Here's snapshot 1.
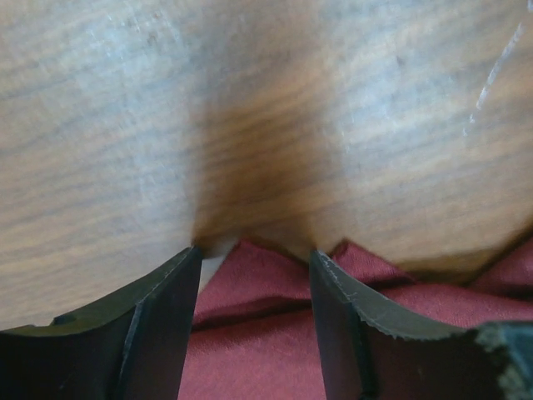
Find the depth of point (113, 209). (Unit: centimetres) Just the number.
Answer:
14.0
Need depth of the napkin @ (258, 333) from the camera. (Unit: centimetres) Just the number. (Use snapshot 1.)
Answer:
16.0
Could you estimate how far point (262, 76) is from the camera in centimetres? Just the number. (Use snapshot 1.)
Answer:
11.4
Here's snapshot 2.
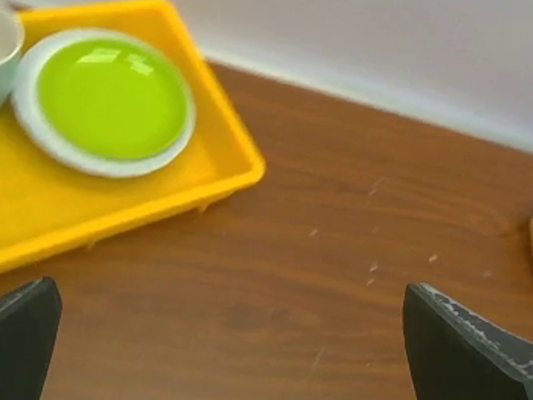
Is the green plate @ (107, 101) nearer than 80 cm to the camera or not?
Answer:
Yep
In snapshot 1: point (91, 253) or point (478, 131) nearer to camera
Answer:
point (478, 131)
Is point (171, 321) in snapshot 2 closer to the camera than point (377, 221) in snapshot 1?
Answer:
Nope
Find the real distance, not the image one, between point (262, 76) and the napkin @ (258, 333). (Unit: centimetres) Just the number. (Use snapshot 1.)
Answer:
11.9
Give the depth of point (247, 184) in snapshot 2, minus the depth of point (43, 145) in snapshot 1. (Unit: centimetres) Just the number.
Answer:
47.7
